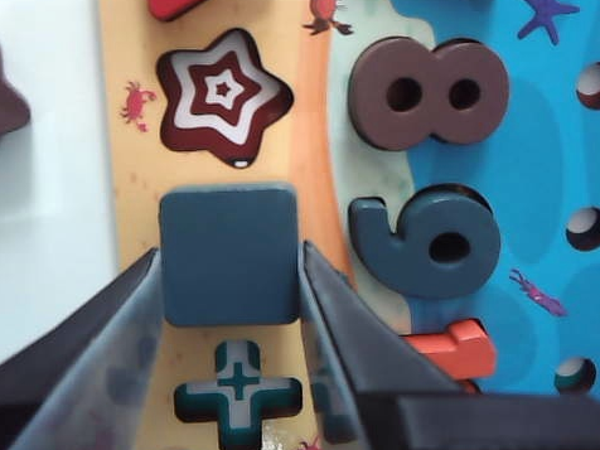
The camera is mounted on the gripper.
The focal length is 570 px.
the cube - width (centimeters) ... 3
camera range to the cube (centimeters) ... 13
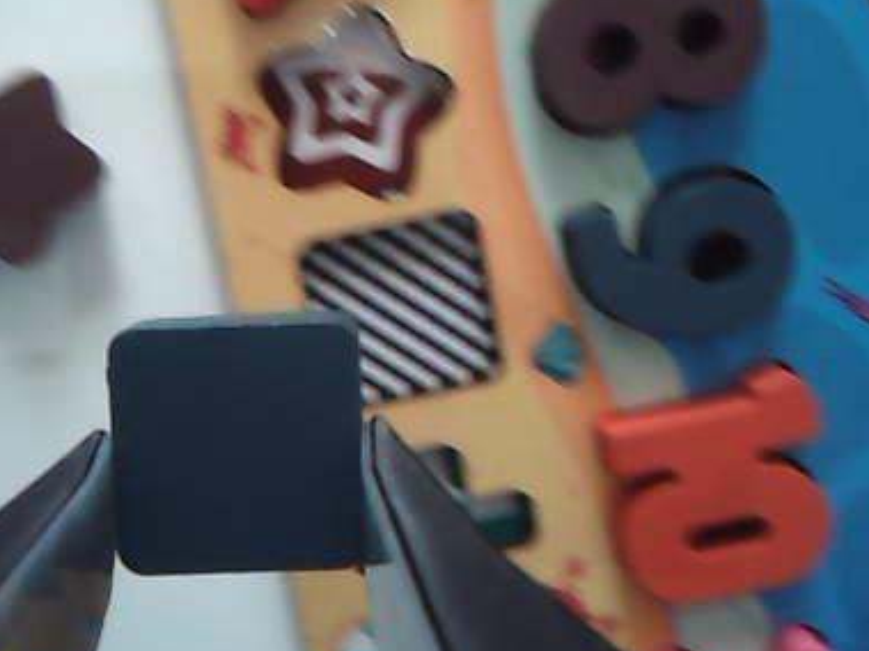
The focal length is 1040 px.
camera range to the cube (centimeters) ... 13
